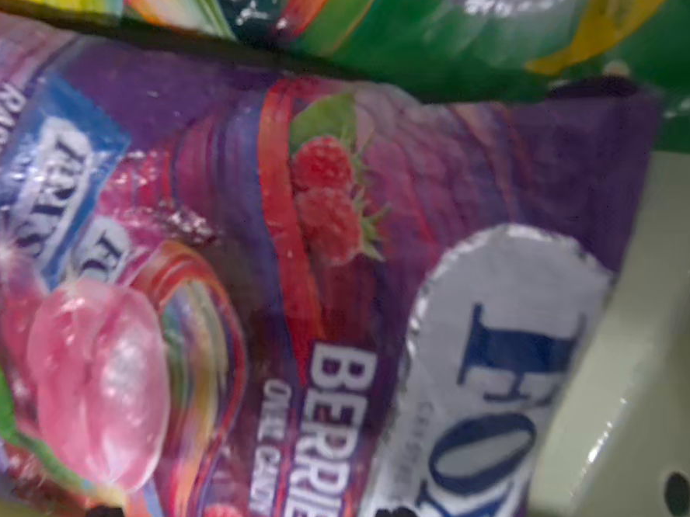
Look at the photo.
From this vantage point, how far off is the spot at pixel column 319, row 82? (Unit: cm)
Close to 8.9 cm.
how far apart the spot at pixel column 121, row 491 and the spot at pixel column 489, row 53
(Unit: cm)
The distance is about 11.3 cm.
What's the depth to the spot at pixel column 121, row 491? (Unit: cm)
Roughly 11.4 cm.
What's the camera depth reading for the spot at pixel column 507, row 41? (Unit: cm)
The depth is 9.2 cm.
